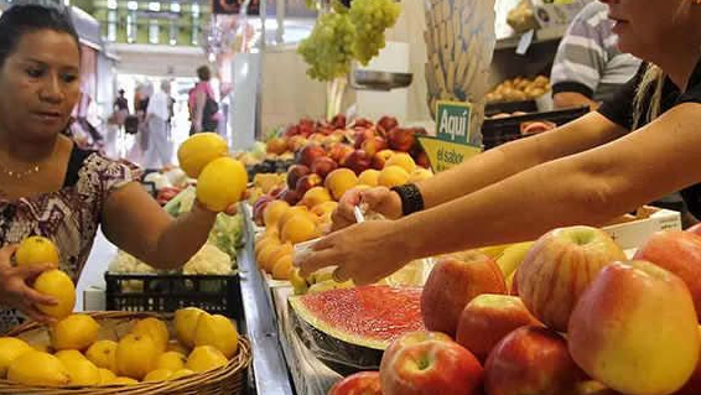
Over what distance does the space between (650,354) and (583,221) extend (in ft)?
1.82

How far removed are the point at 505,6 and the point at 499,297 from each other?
4610 millimetres

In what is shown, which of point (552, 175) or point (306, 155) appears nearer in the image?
point (552, 175)

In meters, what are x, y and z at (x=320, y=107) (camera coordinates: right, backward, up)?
(-0.30, -8.11, 0.92)

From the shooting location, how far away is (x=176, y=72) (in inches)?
1011

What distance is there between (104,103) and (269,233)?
2222 centimetres

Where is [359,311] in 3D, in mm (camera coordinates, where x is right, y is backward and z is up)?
(18, -1433, -209)

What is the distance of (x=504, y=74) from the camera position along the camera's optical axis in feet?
18.9

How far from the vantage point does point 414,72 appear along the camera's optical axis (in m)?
6.31

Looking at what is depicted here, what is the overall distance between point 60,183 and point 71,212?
0.30ft

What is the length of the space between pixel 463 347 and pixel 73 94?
71.6 inches

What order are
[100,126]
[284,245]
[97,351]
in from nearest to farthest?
[97,351] → [284,245] → [100,126]

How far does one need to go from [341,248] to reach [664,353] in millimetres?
634

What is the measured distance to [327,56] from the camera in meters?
4.90

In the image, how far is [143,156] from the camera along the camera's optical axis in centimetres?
1843

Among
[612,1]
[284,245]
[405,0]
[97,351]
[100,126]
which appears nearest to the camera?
[612,1]

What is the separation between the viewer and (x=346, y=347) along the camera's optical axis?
127 centimetres

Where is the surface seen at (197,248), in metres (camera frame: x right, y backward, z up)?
(-0.44, -2.28, -0.15)

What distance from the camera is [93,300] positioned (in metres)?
3.07

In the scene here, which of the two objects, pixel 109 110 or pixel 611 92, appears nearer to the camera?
pixel 611 92

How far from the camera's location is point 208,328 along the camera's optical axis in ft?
6.45

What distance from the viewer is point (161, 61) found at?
25.6 m

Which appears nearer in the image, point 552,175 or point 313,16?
point 552,175
